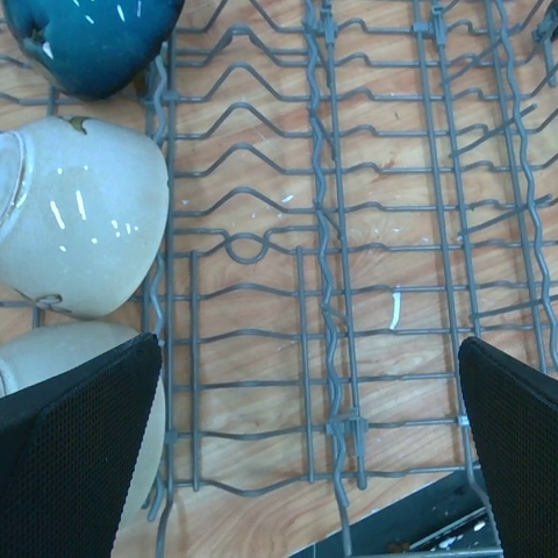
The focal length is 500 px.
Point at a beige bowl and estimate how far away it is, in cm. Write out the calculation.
Location: (69, 192)
Opposite edges: (38, 305), (91, 118)
Size in the image = √((91 - 38)² + (305 - 118)²) = 194 px
Real size ≈ 10.0 cm
Distance = focal length × real size / size in the image = 500 × 10.0 / 194 = 25.8 cm
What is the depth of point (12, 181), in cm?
24.2
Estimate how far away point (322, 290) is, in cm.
33.7
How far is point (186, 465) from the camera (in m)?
0.31
